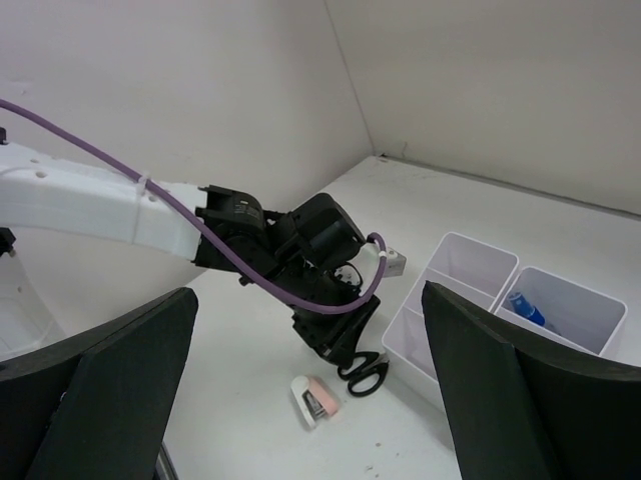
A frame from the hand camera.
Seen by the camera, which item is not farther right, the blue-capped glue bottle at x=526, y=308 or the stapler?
The stapler.
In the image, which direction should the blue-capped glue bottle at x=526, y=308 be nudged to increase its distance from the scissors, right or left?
Right.
